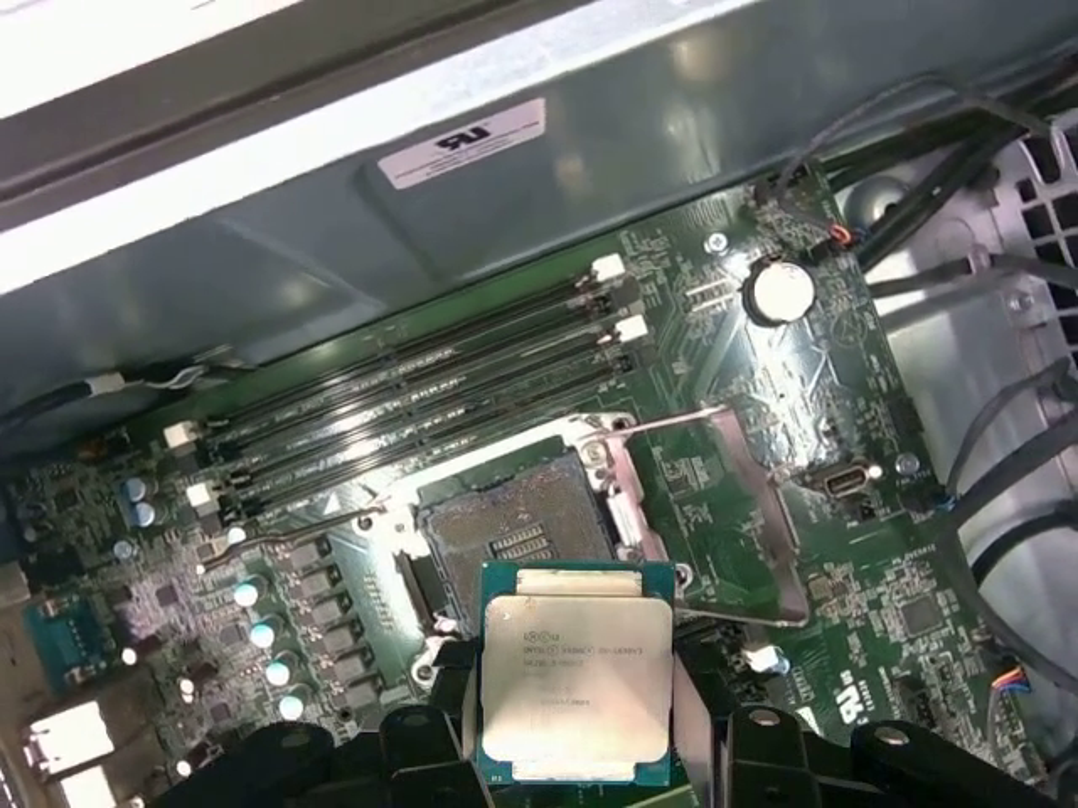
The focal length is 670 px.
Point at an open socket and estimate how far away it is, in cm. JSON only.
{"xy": [514, 527], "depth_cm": 23.0}
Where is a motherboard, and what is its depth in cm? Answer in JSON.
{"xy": [876, 581], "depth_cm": 23.4}
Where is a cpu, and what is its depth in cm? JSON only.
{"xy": [576, 665], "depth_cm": 14.5}
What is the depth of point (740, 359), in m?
0.232
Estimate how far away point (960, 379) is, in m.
0.245
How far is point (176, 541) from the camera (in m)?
0.234
